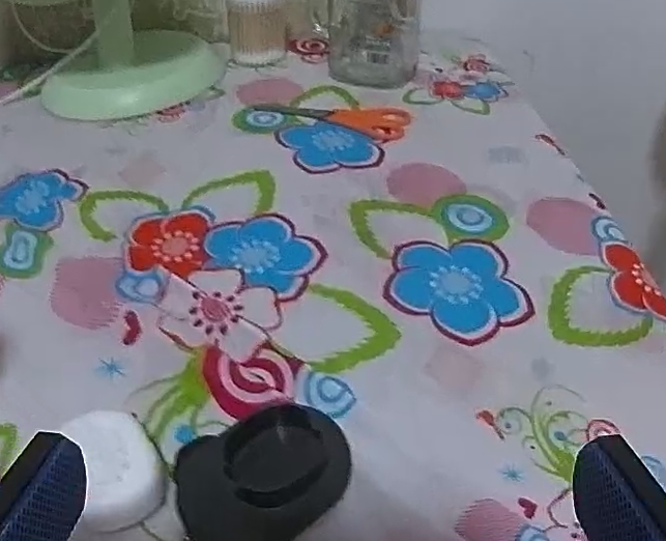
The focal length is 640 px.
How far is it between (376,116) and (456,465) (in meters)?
0.32

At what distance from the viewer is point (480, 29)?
662mm

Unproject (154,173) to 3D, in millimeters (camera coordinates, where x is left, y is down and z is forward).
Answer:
(125, -68, 432)

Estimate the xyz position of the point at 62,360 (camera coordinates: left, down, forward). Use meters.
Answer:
(0.135, 0.045, 0.297)

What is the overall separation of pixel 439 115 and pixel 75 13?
0.41 m

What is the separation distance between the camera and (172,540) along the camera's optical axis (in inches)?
8.97

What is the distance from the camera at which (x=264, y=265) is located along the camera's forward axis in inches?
13.96

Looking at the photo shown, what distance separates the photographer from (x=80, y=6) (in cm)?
60.2

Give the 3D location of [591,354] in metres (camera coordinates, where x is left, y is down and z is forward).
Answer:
(-0.131, 0.043, 0.304)

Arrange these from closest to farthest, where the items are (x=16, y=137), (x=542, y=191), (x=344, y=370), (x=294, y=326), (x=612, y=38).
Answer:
1. (x=344, y=370)
2. (x=294, y=326)
3. (x=542, y=191)
4. (x=16, y=137)
5. (x=612, y=38)

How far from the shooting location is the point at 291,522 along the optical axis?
22.5 centimetres

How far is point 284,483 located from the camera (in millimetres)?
227

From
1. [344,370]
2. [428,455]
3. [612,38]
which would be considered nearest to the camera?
[428,455]

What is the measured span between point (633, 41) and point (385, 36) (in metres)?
0.37

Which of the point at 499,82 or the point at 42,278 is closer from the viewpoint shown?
the point at 42,278

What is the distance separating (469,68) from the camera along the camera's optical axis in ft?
1.91

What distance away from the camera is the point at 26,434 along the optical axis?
26.1cm

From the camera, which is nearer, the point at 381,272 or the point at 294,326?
the point at 294,326

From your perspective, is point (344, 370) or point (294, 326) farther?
point (294, 326)

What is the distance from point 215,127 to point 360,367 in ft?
0.86

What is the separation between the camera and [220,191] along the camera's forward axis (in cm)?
41.4

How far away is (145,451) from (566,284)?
0.24 meters

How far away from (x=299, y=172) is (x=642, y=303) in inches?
9.37
